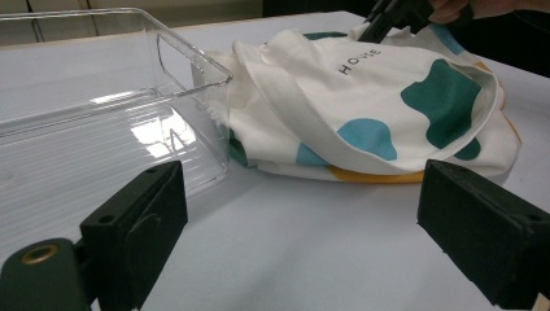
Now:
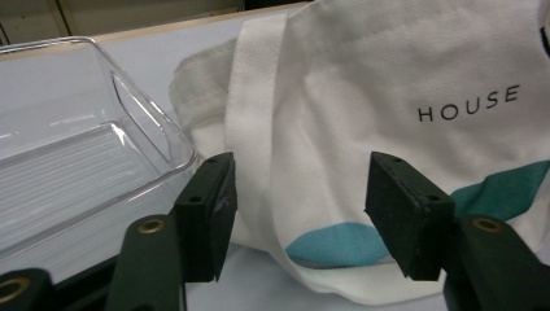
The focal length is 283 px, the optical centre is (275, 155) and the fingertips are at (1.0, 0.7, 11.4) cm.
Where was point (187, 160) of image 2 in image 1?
[223, 79]
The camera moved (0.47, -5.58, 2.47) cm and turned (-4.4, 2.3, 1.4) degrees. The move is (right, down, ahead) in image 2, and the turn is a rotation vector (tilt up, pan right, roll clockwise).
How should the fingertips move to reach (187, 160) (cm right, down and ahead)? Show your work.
In image 1: (223, 79)
Lens distortion: small
Corrected for the turn = (223, 79) rotated by (4.4, -2.3, -1.4) degrees = (208, 56)
Parallax in y = 56 - 160 = -104 px
Pixels from centre = 56 - 155 = -99 px
Depth = (focal length * move down - pixels from centre * move ahead) / parallax = (283 * (-5.58) - (-99) * 2.47) / (-104) = (-1579.14 - (-244.53)) / (-104) = -1334.61 / (-104) = 12.8 cm
Right of the camera = (x - centre x) * depth / focal length = (187 - 275) * 12.8 / 283 = -4.0 cm
Down from the camera = (y - centre y) * depth / focal length = (160 - 155) * 12.8 / 283 = 0.2 cm
From the fingertips = (right, down, depth) - fingertips = (-4.0, 0.2, 12.8) - (1.0, 0.7, 11.4) = (-5.0, -0.5, 1.4) cm
Between the fingers? no
